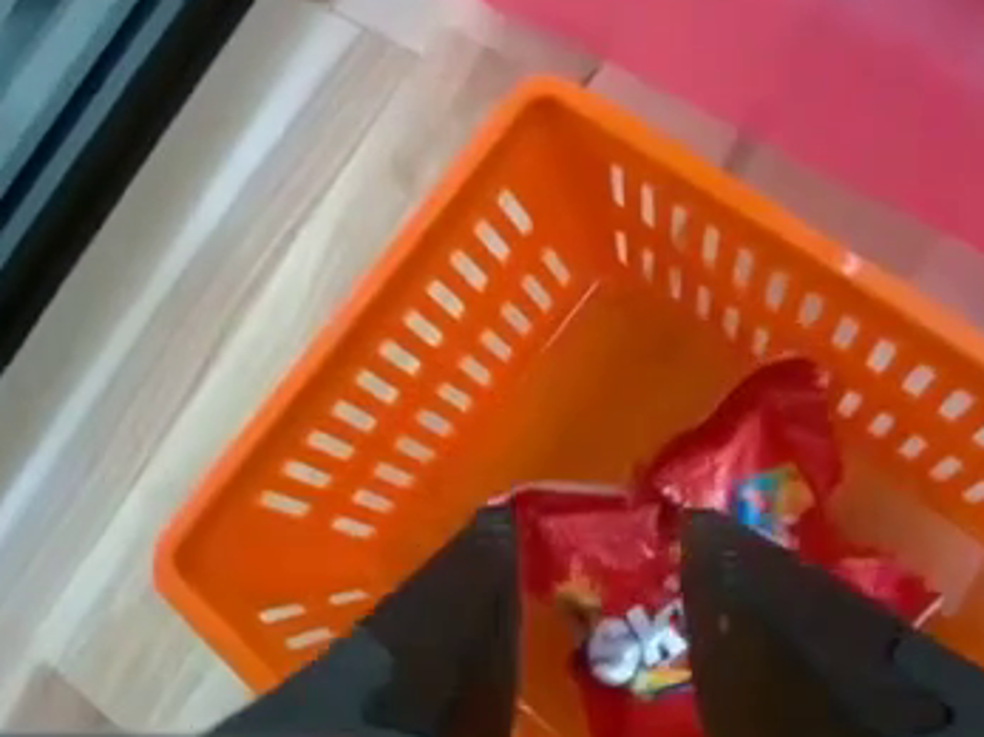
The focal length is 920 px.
the red packet at <630, 661> lateral offset from jaws	right 1.1 cm
end effector lateral offset to the orange basket at <338, 480>	left 4.6 cm
Own-frame vertical gripper shift toward the red packet at <630, 661>	down
jaw tips to the orange basket at <338, 480> forward along the tool axis	6.7 cm
